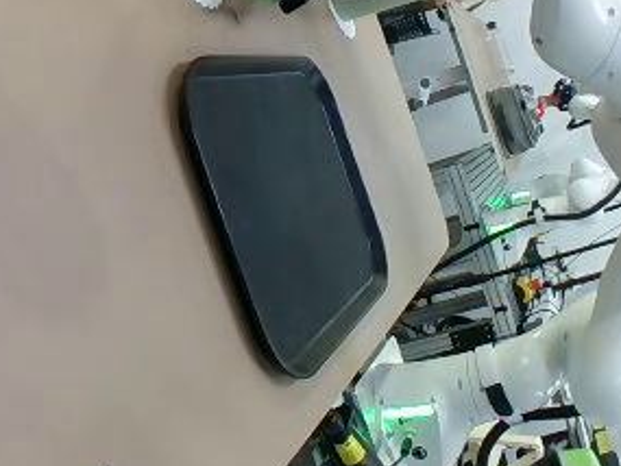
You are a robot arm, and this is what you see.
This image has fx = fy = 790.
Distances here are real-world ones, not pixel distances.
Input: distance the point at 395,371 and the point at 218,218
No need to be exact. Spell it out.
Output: five hundred fifty-two millimetres
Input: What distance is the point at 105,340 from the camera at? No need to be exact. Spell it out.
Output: four hundred nineteen millimetres
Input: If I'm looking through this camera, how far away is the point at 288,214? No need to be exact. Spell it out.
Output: seven hundred thirty-four millimetres
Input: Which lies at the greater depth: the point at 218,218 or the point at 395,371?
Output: the point at 395,371
